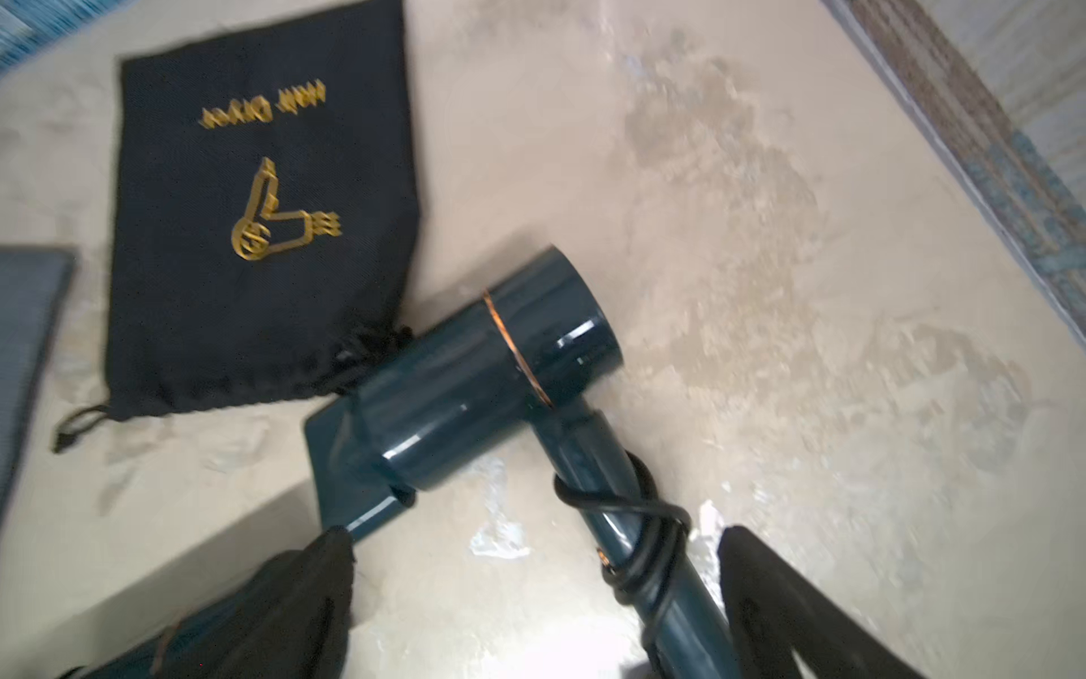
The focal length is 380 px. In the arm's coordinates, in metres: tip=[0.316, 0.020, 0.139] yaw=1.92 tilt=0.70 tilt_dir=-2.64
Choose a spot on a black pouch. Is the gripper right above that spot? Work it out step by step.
Black pouch: pixel (266, 234)
Where the gripper would land: (563, 496)
Error right in the image ≈ -0.200 m
Error up in the image ≈ 0.147 m
Image right, in the arm's axes = (cos(yaw), sin(yaw)) = (cos(1.92), sin(1.92)) = (-0.342, 0.940)
Image up, in the arm's axes = (-sin(yaw), cos(yaw)) = (-0.940, -0.342)
Move = error right · image right + error up · image up = -0.200 · (-0.342, 0.940) + 0.147 · (-0.940, -0.342) = (-0.070, -0.238) m
New position = tip + move = (0.316, 0.020) + (-0.070, -0.238) = (0.246, -0.218) m
Length of the move = √((-0.070)² + (-0.238)²) = 0.248 m
Lined up (within 0.02 m)? 0.248 ≥ 0.02, so no
